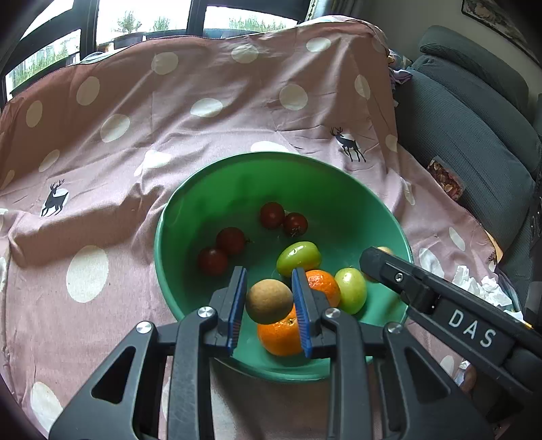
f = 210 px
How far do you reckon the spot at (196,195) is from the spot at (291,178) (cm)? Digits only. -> 10.6
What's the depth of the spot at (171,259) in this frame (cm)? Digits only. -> 13.1
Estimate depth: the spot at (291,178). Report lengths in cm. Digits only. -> 22.7
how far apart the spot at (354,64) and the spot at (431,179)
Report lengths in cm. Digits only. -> 35.1
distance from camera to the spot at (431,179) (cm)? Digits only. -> 41.4
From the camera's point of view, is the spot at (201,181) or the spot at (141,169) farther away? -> spot at (141,169)
